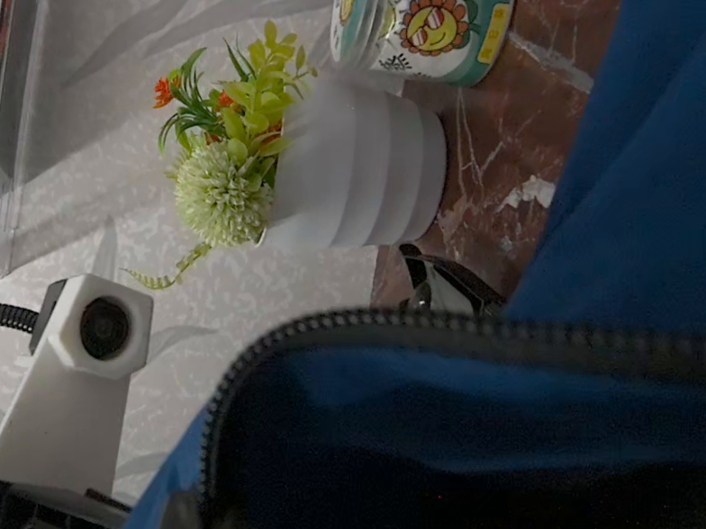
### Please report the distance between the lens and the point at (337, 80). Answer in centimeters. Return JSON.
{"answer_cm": 40.5}

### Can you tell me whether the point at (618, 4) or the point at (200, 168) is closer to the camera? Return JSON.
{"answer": "point at (618, 4)"}

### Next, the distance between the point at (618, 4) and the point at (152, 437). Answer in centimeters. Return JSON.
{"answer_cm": 52.7}

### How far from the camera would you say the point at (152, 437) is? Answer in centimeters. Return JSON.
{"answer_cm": 61.2}

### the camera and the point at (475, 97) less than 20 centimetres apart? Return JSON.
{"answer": false}

